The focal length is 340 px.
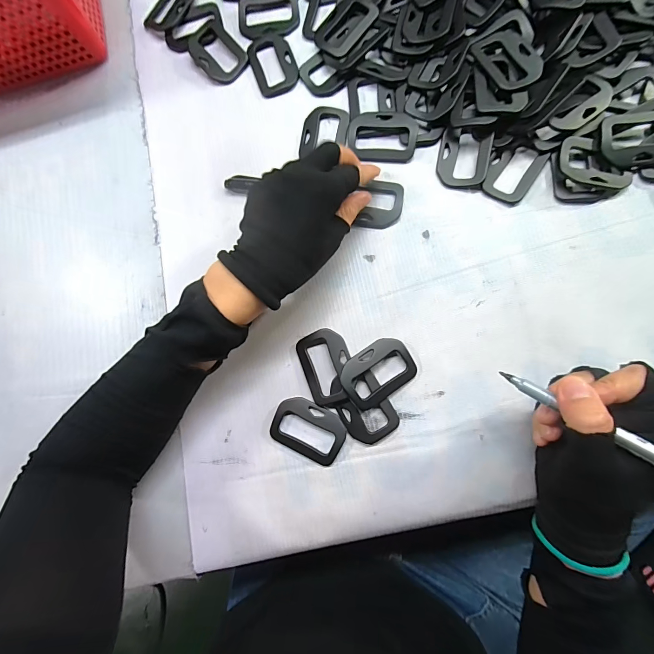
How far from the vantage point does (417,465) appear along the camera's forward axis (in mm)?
272

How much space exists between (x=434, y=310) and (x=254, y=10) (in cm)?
35.3

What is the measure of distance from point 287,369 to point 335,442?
7.3 cm

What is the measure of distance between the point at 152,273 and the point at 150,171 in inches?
4.12

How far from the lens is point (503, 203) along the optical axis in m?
0.289

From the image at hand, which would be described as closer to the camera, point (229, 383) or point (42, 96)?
point (229, 383)

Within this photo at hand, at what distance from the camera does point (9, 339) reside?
1.084 ft

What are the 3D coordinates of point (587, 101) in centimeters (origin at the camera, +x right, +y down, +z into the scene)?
(21.3, -18.4, 27.5)

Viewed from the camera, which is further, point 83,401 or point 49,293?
point 49,293

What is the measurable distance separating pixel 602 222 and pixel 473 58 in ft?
0.578

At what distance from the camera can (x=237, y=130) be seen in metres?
0.331

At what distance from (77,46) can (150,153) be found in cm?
12.5

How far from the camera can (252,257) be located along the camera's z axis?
0.236 m

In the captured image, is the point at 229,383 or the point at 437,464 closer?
the point at 437,464

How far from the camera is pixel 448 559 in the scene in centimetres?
39.3

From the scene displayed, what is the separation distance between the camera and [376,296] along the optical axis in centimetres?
29.2

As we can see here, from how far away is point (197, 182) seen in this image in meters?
0.324

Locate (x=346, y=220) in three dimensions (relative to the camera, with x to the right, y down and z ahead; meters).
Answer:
(0.015, -0.083, 0.264)

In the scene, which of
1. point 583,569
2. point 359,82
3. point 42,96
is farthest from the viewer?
point 42,96

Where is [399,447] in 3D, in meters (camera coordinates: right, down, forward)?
(0.059, 0.098, 0.275)

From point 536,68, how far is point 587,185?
0.103 meters

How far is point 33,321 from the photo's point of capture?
328mm

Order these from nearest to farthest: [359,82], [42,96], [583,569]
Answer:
[583,569], [359,82], [42,96]
